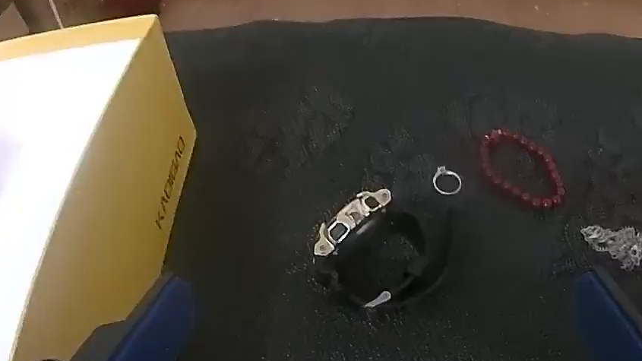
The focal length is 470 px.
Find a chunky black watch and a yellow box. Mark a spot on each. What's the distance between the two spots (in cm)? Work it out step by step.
Chunky black watch: pixel (368, 219), depth ≈ 24.2 cm
Yellow box: pixel (5, 219), depth ≈ 27.6 cm
Difference across the image ≈ 28.8 cm
Depth difference = 27.6 - 24.2 = 3.4 cm
Total distance = √(difference across the image² + depth difference²) = √(28.8² + 3.4²) = 29.0 cm
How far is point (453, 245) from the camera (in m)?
0.274
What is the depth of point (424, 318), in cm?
24.1
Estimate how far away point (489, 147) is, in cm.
33.0
